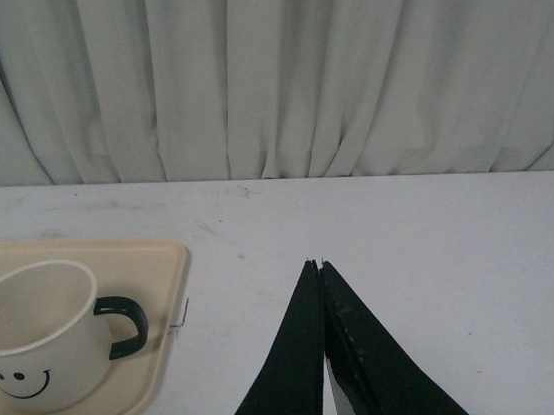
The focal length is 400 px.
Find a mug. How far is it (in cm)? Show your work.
Location: (36, 309)
Edges: (6, 275), (98, 382)
Size in the image = sqrt((98 - 6)^2 + (382 - 275)^2) = 141 px
Physical size ≈ 11.8 cm
Distance from the camera = focal length * physical size / size in the image = 400 * 11.8 / 141 = 33.5 cm
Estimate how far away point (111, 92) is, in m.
0.510
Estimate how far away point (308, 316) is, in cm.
7.7
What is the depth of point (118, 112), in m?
0.530
